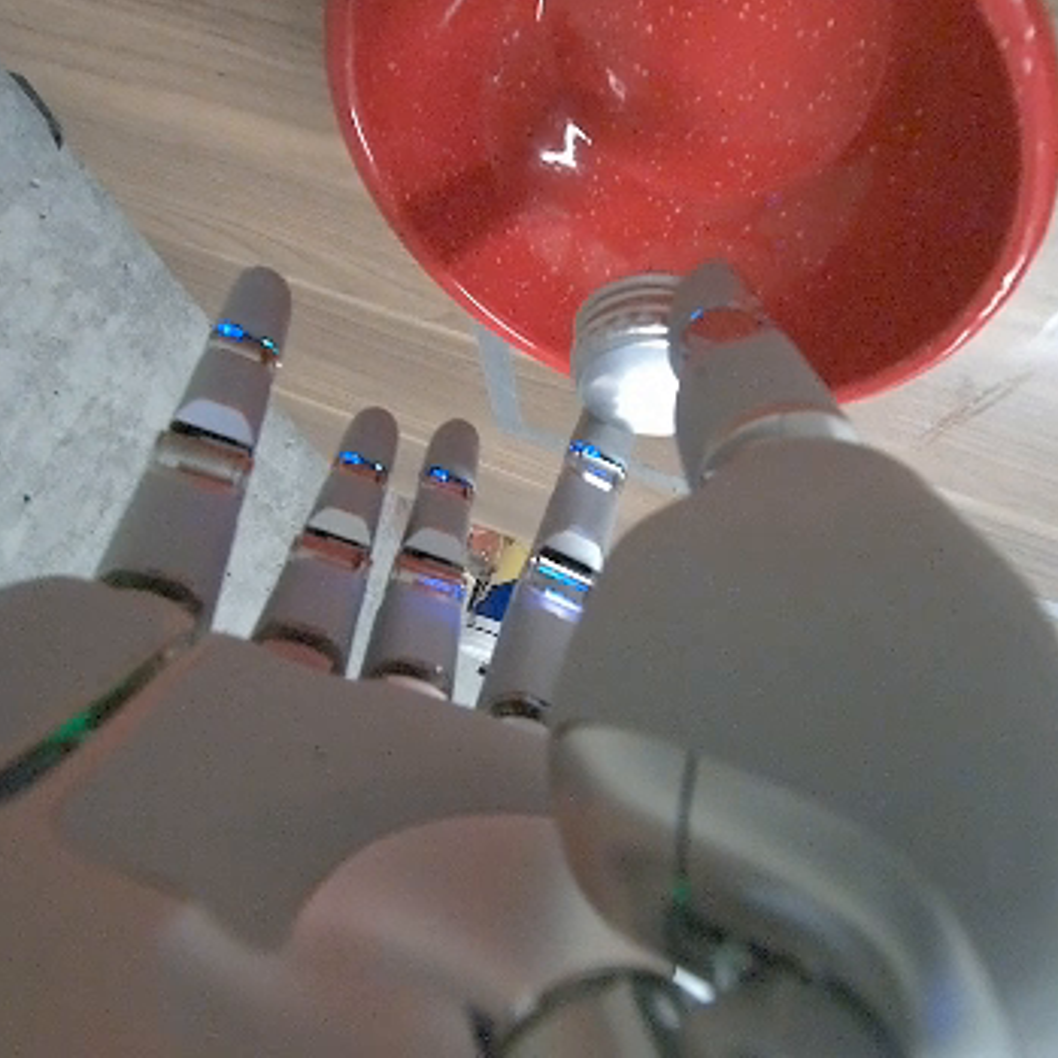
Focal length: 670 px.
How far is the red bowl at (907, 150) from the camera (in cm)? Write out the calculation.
True size ≈ 15.6 cm
Opposite edges: (365, 183), (1056, 183)
Size in the image = 1056 − 365 = 691 px
Depth = focal length × true size ÷ size in the image = 670 × 15.6 ÷ 691 = 15.1 cm
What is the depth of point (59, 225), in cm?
35.0
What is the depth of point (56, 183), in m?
0.341
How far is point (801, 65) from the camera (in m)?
0.169
